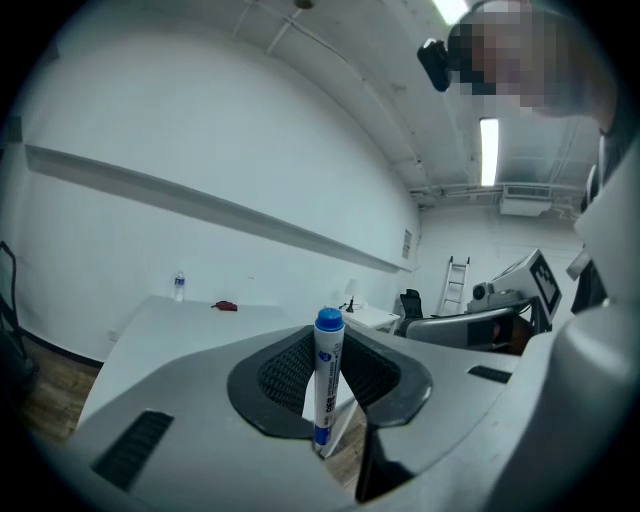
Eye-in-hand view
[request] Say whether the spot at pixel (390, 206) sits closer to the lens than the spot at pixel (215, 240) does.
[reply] no
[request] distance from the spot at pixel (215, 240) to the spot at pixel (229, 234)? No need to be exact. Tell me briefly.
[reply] Roughly 101 millimeters.
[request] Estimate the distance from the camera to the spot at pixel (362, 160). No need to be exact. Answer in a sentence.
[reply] It's 1537 millimeters away.
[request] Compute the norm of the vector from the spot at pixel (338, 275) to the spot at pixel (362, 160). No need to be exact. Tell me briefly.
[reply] Estimated: 1344 millimeters.
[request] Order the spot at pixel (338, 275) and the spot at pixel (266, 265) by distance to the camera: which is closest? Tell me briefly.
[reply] The spot at pixel (266, 265), by the look of it.
